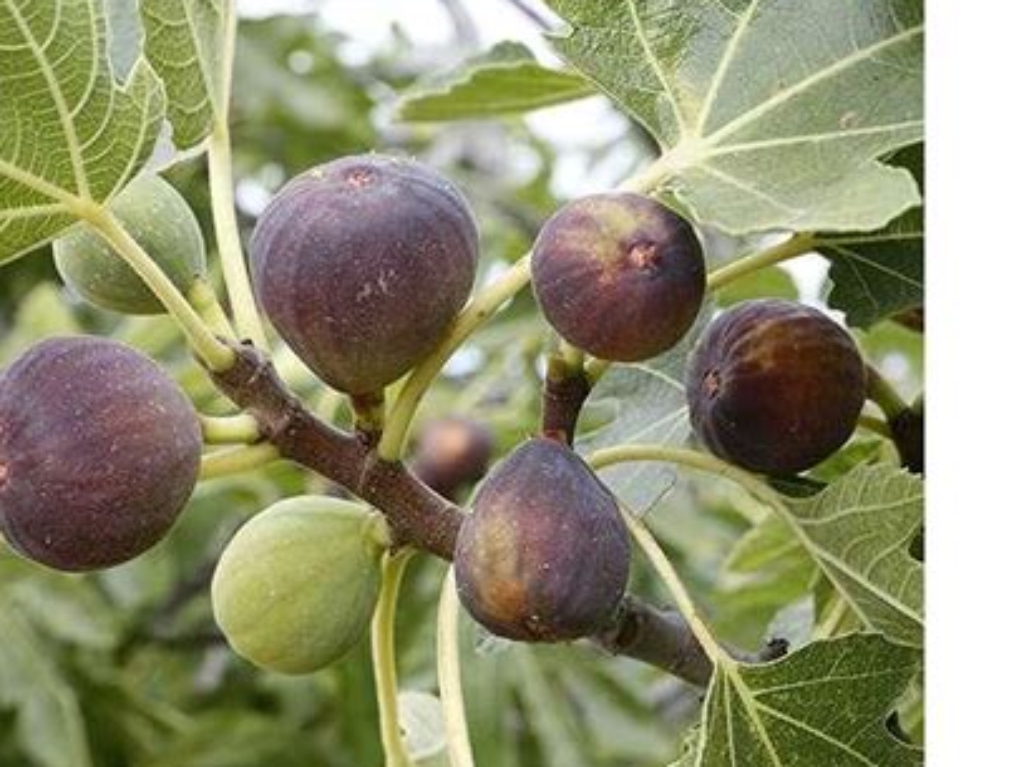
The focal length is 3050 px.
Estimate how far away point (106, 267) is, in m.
0.669
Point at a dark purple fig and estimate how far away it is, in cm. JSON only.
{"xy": [366, 267], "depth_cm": 62.1}
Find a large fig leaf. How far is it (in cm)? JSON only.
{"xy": [743, 59], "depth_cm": 67.4}
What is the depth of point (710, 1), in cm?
67.7
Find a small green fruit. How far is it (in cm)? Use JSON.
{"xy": [300, 582], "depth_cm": 66.5}
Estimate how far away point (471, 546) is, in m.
0.628
